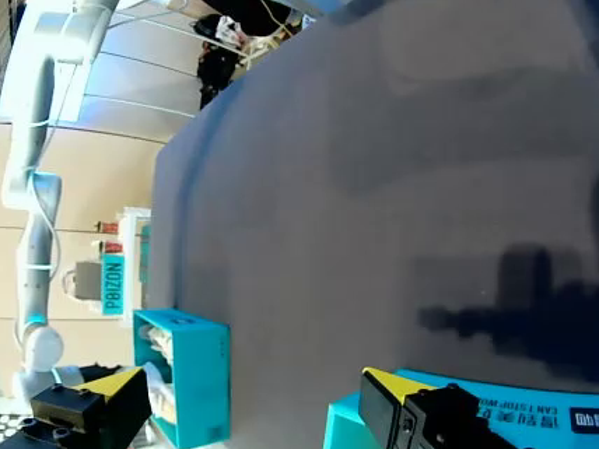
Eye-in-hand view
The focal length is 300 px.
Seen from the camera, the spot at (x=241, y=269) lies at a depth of 0.611 meters.
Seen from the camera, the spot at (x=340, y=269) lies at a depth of 0.433 meters.
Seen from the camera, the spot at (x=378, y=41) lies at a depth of 0.416 meters.
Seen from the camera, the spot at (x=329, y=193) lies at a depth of 0.466 meters.
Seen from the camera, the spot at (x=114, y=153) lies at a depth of 1.977 meters.
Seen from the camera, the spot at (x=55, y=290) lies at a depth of 1.756 meters.
